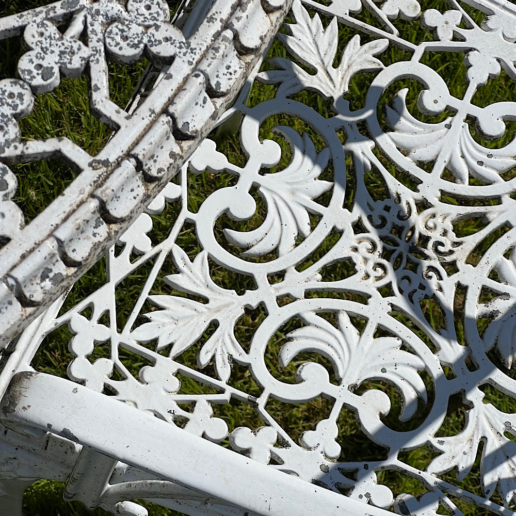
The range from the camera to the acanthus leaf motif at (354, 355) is 84cm.
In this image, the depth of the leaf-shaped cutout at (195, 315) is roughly 85cm.
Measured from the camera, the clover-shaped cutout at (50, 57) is 65cm away.
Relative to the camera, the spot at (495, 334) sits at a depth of 86cm.
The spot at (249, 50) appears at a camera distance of 67cm.
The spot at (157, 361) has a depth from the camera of 83cm.
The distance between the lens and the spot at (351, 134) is 91cm.
